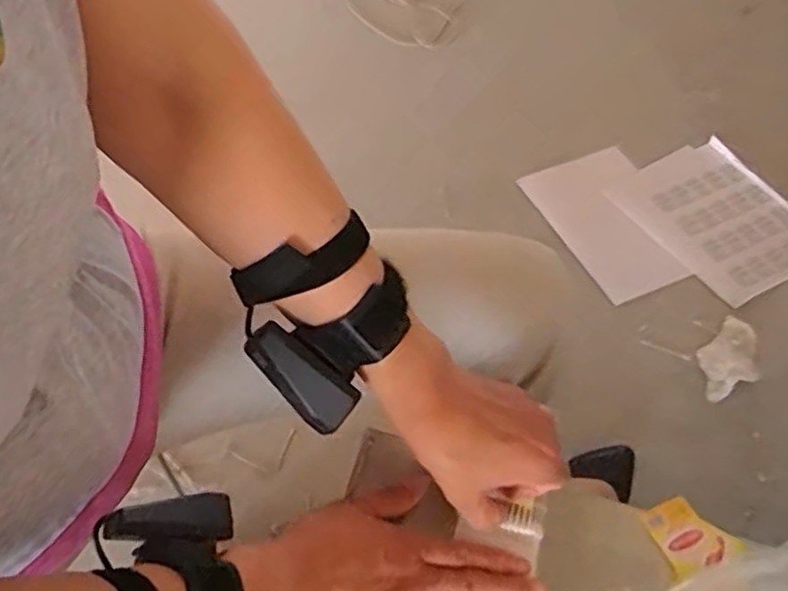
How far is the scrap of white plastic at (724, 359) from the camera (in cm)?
106.3
